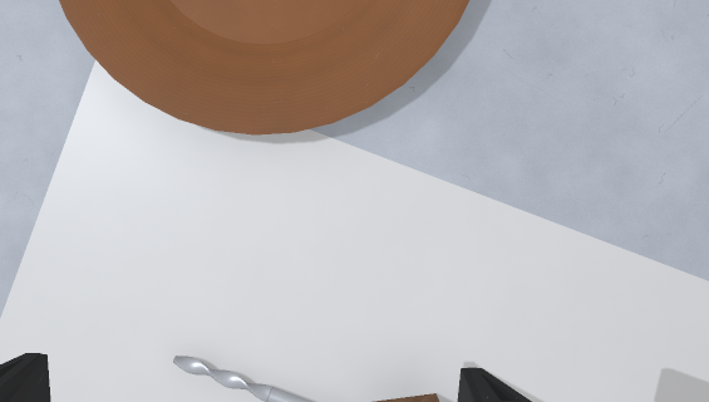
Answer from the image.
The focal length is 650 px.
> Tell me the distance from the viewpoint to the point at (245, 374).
about 35.9cm
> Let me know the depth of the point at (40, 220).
about 35.7cm
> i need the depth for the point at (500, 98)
about 35.7cm
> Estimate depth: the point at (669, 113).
about 35.8cm
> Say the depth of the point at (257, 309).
about 35.8cm
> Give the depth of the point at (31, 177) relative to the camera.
about 35.7cm
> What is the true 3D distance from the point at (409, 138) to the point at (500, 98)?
about 5.2cm
